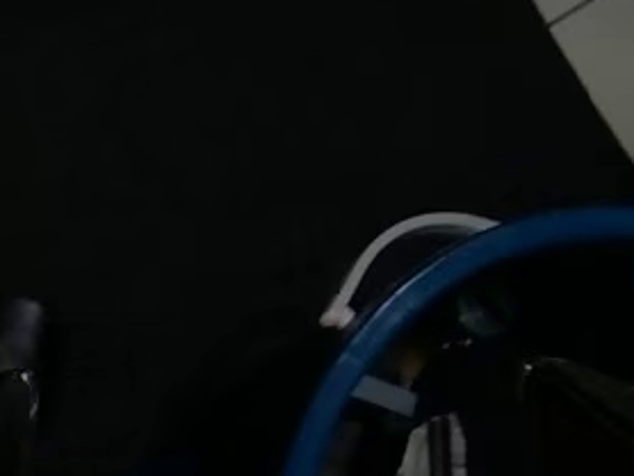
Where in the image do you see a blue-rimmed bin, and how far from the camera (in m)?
(498,458), 0.405 m

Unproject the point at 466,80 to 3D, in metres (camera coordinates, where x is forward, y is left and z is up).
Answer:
(0.661, -0.102, 0.109)

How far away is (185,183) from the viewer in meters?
0.602

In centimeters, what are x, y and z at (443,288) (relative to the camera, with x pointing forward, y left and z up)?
(34.5, -4.5, -1.8)

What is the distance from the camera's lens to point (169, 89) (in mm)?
608

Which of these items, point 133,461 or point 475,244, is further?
point 133,461

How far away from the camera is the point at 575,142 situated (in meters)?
0.676

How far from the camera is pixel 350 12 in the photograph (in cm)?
64.7

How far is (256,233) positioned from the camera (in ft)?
2.002

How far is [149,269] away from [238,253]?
2.34 inches

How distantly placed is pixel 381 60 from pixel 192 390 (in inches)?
10.24

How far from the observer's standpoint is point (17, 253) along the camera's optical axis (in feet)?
1.856

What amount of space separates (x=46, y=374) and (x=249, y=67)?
24.4 centimetres

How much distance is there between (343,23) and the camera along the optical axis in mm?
644

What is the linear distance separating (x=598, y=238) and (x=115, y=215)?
32.5 centimetres

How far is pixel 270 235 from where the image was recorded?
61.2 centimetres

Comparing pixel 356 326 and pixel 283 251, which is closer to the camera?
pixel 356 326
